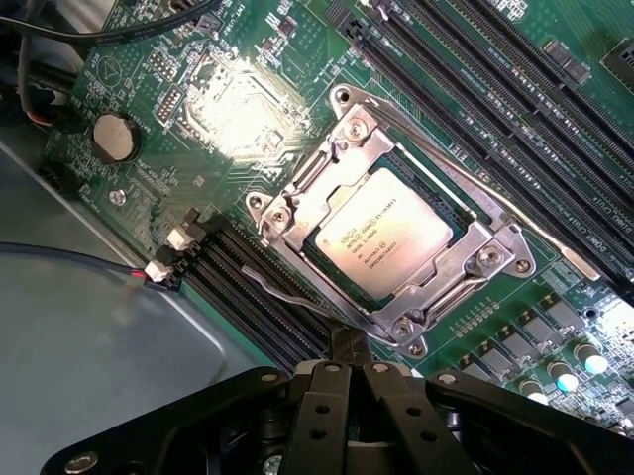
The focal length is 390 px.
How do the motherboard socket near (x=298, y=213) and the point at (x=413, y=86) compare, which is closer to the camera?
the point at (x=413, y=86)
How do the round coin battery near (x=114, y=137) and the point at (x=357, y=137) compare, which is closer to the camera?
the point at (x=357, y=137)
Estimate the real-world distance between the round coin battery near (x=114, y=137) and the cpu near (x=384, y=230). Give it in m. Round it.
approximately 0.12 meters
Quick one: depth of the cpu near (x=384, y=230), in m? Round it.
approximately 0.15 meters
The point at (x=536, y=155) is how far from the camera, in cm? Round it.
approximately 13 centimeters
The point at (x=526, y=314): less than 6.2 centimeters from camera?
nope
